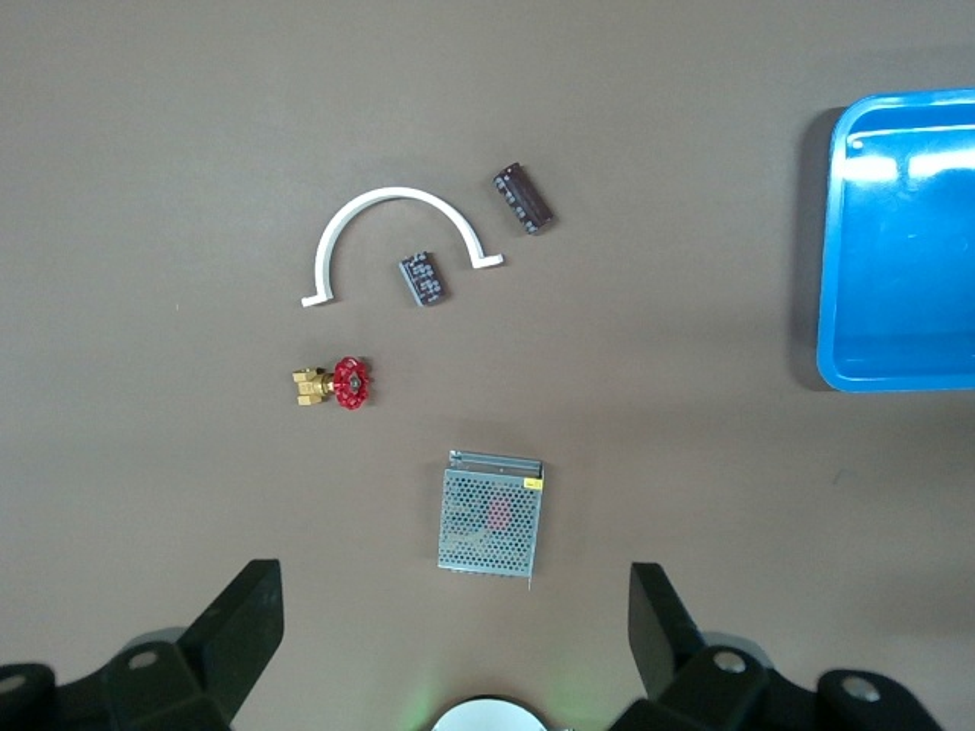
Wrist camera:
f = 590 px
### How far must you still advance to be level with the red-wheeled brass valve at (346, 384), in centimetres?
41.2 cm.

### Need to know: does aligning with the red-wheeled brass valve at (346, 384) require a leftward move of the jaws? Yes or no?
Yes.

